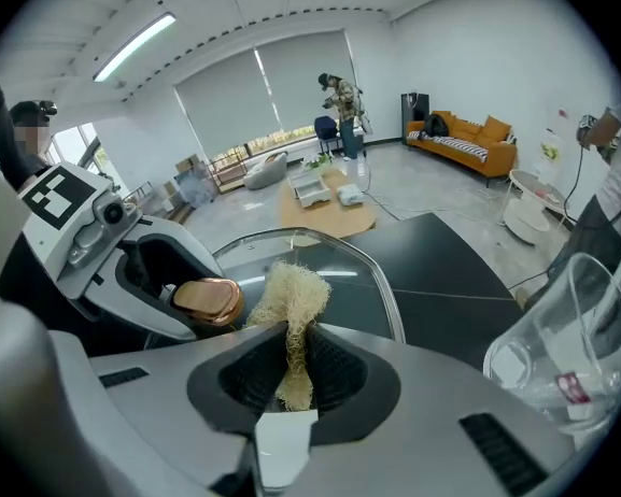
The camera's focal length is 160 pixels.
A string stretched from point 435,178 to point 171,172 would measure 4.75 m.
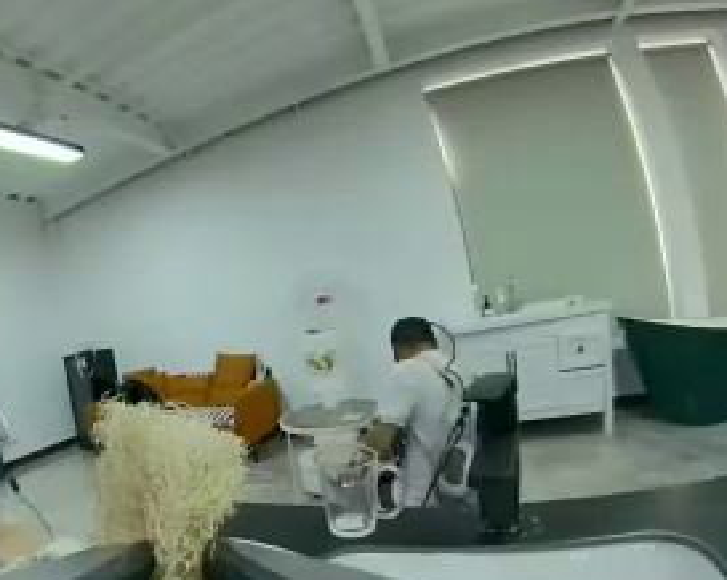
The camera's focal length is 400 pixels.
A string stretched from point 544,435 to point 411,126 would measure 2.29 m.
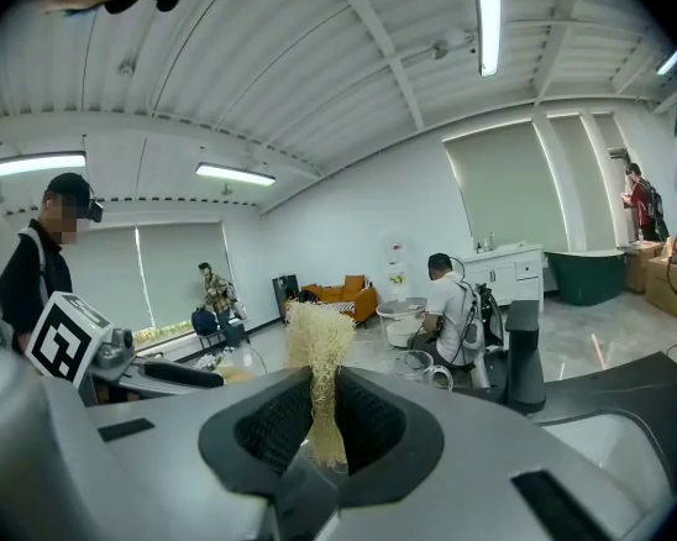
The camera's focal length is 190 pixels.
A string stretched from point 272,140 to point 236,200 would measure 2.00 m.
